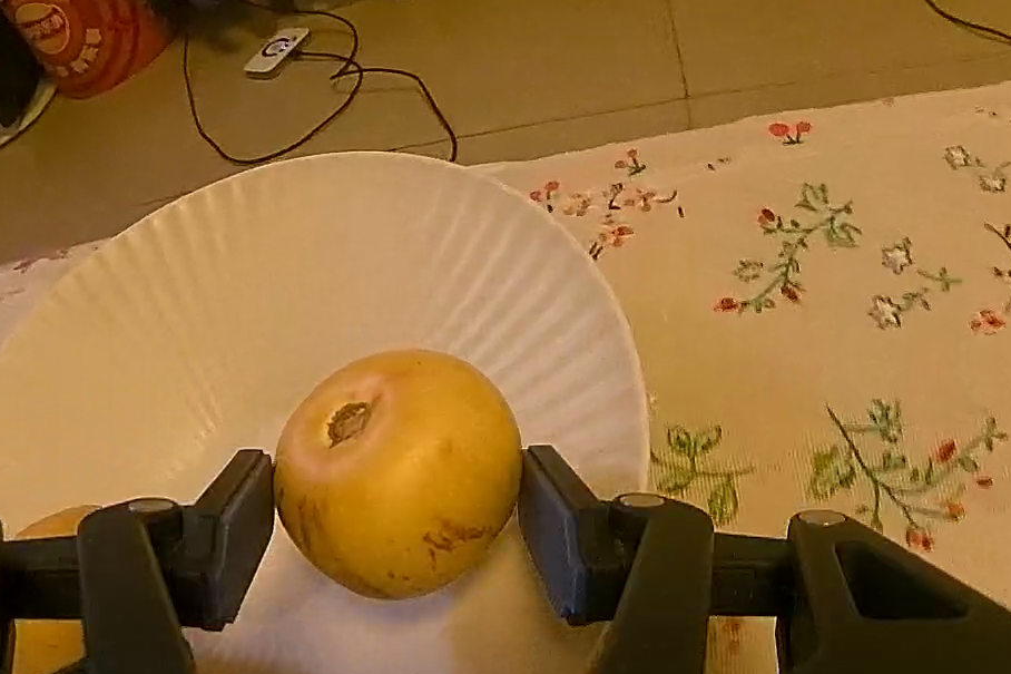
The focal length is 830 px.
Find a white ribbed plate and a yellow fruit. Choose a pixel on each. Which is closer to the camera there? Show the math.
White ribbed plate: pixel (311, 252), depth: about 24.9 cm
Yellow fruit: pixel (403, 457), depth: about 13.5 cm
Compare the depths: 13.5 < 24.9
Closer: yellow fruit
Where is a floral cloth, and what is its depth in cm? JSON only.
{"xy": [955, 299], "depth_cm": 18.0}
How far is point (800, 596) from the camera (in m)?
0.073
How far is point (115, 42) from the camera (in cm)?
120.4
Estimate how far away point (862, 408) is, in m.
0.174
